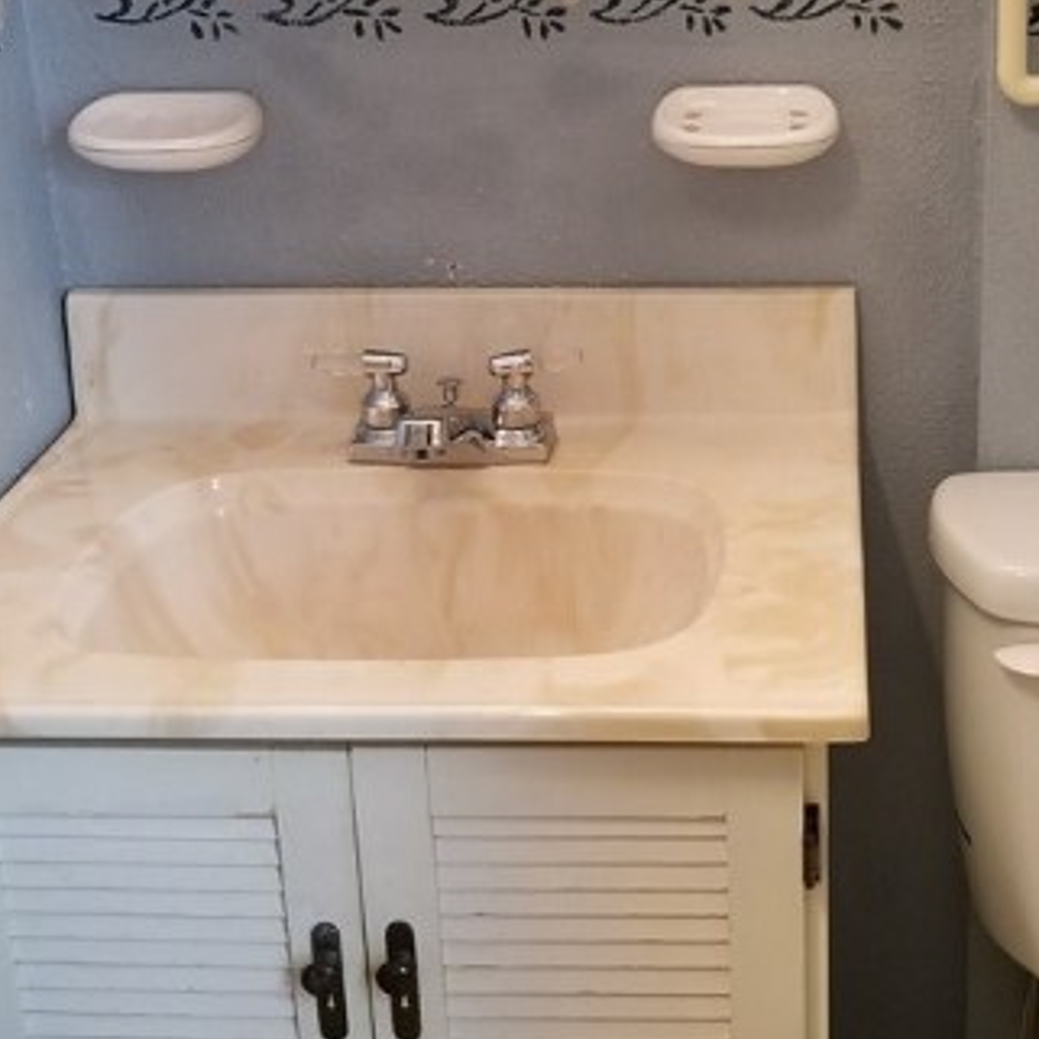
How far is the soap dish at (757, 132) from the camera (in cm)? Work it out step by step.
Opposite edges: (650, 127), (840, 127)
Physical size ~ 14.3 cm
Size in the image = 840 - 650 = 190 px
Focal length ~ 1870 px
Depth = focal length * physical size / size in the image = 1870 * 14.3 / 190 = 140.7 cm
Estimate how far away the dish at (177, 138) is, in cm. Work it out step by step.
Opposite edges: (66, 133), (262, 133)
Physical size ~ 15.0 cm
Size in the image = 262 - 66 = 196 px
Depth = focal length * physical size / size in the image = 1870 * 15.0 / 196 = 143.1 cm
